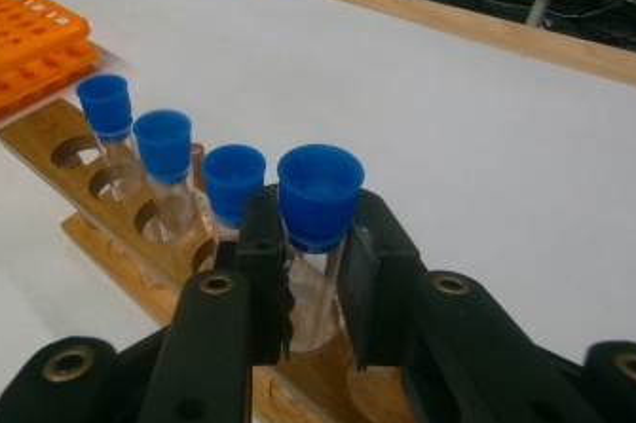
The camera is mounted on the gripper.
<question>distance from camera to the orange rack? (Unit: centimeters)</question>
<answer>The orange rack sits about 32.1 centimeters away.</answer>
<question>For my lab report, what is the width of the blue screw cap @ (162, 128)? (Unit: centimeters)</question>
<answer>1.4 centimeters</answer>
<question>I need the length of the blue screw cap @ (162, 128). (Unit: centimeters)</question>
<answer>2.1 centimeters, roughly.</answer>
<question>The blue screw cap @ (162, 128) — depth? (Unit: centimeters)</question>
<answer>It's about 12.2 centimeters away.</answer>
